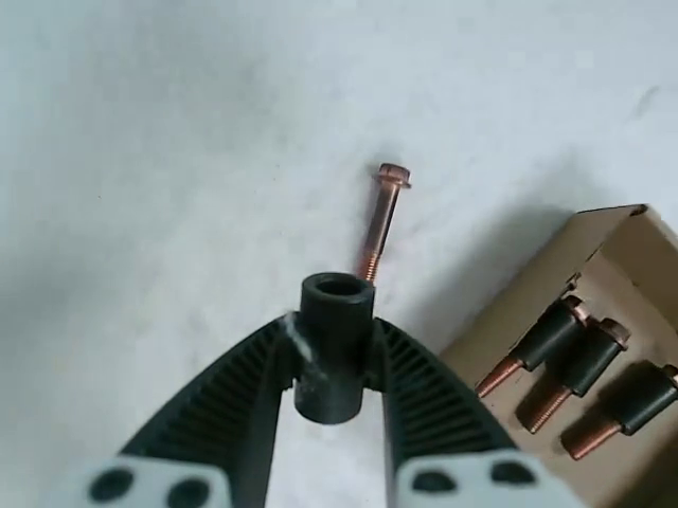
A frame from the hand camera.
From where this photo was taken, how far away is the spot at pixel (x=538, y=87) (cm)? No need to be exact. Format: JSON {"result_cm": 24}
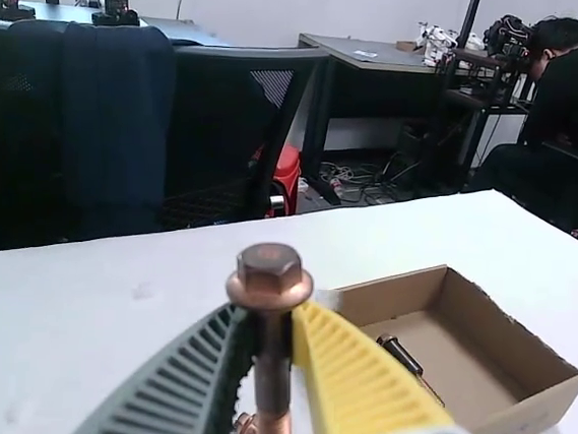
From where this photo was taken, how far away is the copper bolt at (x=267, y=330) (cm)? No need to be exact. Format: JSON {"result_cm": 12}
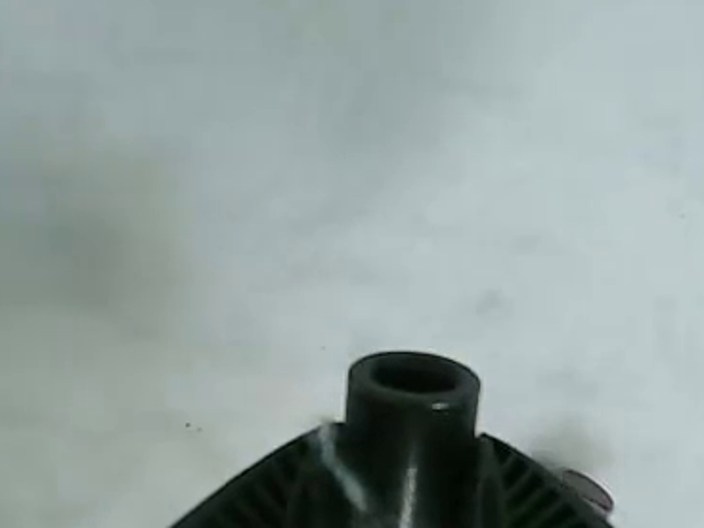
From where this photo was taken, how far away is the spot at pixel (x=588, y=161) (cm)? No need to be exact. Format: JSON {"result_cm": 17}
